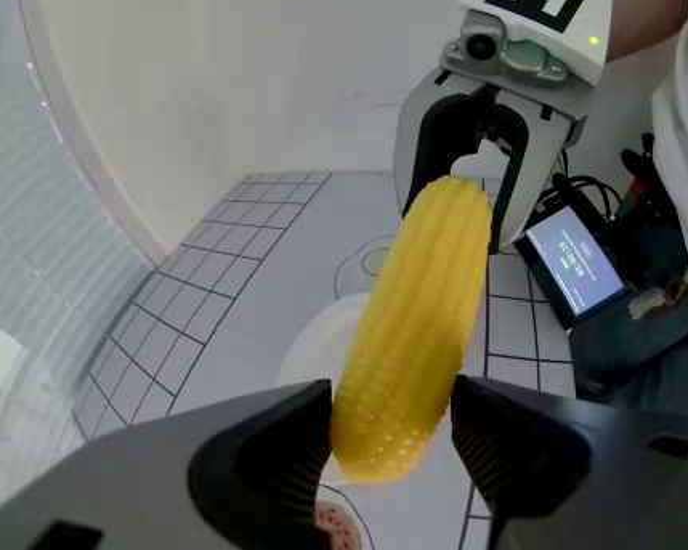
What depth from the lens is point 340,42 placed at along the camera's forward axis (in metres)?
0.287

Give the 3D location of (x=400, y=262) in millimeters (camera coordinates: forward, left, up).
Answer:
(93, -22, 5)

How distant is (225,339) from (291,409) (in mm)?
239

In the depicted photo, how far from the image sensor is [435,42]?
24.2 cm

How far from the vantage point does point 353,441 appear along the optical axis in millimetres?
71

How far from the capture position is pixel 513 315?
203 mm

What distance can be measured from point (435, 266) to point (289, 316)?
21.2cm

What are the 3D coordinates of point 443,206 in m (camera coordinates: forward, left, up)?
(0.099, -0.044, 0.031)

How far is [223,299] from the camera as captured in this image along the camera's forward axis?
0.309 m

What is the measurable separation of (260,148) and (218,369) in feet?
1.492

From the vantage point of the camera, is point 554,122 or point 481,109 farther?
point 481,109

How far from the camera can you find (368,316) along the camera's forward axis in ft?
0.295

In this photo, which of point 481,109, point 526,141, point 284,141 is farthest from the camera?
point 284,141

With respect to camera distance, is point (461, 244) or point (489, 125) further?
point (489, 125)

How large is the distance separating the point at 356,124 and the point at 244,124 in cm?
25.4

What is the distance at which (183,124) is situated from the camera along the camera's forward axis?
381mm

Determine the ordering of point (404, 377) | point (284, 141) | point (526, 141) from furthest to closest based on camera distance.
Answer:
1. point (284, 141)
2. point (526, 141)
3. point (404, 377)

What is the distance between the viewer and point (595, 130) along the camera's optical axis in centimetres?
21.5

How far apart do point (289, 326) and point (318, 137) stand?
1.185 feet

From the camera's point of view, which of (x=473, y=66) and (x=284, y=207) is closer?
(x=473, y=66)

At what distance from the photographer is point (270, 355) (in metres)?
0.243

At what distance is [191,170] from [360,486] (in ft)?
1.794

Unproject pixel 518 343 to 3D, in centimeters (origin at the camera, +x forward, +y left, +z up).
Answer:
(18.5, -16.0, -6.7)
